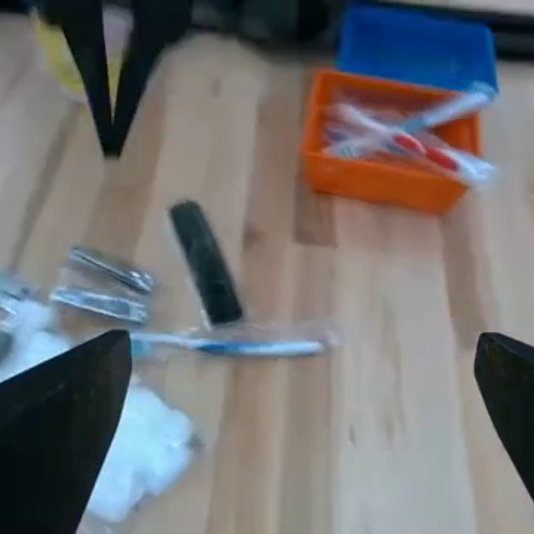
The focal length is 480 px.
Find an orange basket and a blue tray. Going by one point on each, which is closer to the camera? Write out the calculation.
Orange basket: pixel (386, 180), depth ≈ 41.0 cm
Blue tray: pixel (413, 46), depth ≈ 52.2 cm
Compare the depths: 41.0 < 52.2
Answer: orange basket
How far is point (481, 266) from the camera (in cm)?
41.8
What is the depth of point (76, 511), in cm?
8.4
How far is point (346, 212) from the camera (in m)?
0.439
